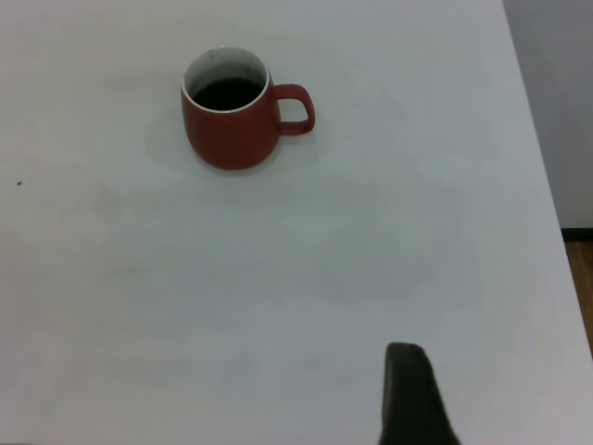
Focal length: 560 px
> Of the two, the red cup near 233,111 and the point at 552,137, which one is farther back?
the point at 552,137
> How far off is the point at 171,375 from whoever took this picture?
~18.4 inches
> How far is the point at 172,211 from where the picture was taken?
~21.5 inches
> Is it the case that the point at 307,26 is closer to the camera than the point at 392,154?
nope
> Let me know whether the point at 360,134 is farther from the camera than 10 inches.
yep
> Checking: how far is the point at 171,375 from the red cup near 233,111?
~9.0 inches
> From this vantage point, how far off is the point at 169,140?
~23.1 inches
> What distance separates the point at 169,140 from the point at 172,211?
~3.4 inches
